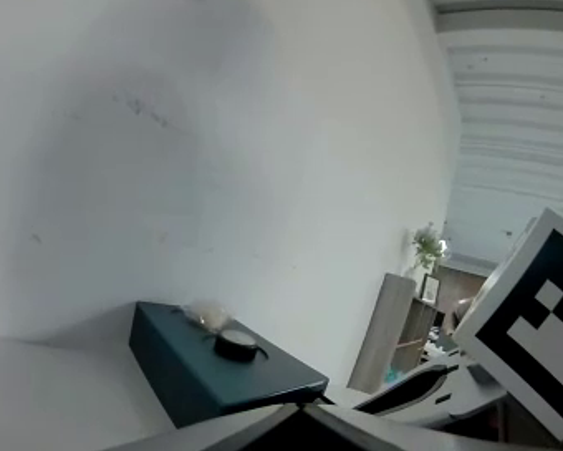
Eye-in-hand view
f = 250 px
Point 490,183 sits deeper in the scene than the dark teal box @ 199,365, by 203.1 centimeters.
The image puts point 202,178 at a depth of 36.9 centimeters.
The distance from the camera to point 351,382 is 84.1 centimeters.
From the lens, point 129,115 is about 28.8 centimeters away.
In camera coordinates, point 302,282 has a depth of 56.0 centimeters.
